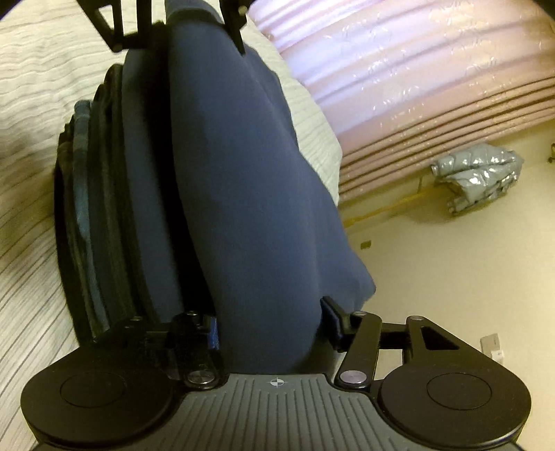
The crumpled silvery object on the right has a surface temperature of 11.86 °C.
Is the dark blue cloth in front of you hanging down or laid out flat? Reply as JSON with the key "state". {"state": "hanging down"}
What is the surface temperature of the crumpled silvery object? Its surface temperature is 11.86 °C.
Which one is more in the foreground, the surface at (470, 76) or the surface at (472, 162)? surface at (470, 76)
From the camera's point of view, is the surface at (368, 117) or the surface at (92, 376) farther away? surface at (368, 117)
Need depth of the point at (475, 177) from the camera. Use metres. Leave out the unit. 1.48
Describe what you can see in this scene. Dark blue fabric hangs close in front of you, with more dark fabric layered to its left and black gripper parts at the top and bottom of the view. Behind it are pale, wrinkled cloth on the left and a soft pinkish bundle at the upper right. A crumpled silvery object and a cream-coloured surface are on the right.
